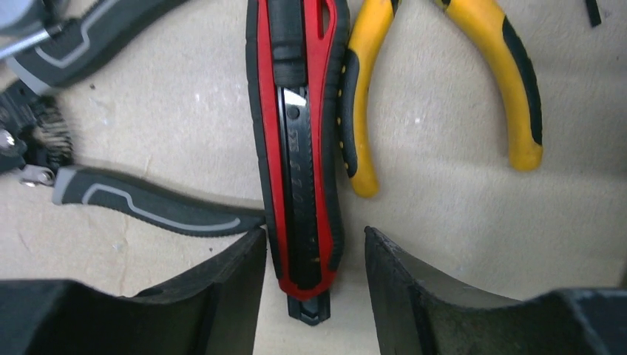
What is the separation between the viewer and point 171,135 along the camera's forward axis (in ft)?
0.49

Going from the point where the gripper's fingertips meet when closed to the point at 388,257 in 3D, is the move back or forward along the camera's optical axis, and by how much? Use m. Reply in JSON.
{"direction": "back", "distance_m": 0.045}

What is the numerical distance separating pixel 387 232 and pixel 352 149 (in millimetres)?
47

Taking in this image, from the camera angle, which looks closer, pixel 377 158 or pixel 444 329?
pixel 444 329

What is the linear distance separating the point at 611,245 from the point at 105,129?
0.24 m

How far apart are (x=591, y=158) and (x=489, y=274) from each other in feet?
0.22

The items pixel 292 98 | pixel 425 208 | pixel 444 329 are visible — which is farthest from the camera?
pixel 425 208

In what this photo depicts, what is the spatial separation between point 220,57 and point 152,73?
0.109 feet

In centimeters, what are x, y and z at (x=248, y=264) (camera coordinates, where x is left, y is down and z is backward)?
(2.3, 2.6, -10.3)

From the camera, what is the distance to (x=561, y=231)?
0.14 metres

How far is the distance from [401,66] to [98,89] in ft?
0.46

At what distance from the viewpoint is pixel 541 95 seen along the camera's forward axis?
132 mm

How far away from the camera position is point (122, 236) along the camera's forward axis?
0.541ft

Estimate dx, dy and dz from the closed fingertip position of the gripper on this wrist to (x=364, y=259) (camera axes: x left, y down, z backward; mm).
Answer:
(-23, 11, -7)

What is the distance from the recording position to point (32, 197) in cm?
16.5

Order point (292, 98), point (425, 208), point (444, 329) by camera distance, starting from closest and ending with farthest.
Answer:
1. point (444, 329)
2. point (292, 98)
3. point (425, 208)

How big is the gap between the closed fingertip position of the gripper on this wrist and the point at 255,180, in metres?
0.04

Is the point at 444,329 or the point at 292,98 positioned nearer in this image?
the point at 444,329

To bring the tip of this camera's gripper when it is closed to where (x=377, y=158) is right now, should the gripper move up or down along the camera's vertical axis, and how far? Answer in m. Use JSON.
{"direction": "up", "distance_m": 0.037}

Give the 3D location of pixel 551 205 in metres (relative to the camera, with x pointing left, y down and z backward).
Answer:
(-0.103, 0.010, -0.141)

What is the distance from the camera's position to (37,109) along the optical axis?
146 millimetres

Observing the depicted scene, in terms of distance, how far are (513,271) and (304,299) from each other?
0.323ft

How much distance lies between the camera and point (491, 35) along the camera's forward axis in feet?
0.38

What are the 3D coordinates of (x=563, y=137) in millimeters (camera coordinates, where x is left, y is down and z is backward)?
(-103, -19, -135)

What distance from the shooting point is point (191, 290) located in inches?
2.95

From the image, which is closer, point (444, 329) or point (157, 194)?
point (444, 329)

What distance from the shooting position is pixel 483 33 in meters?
0.12
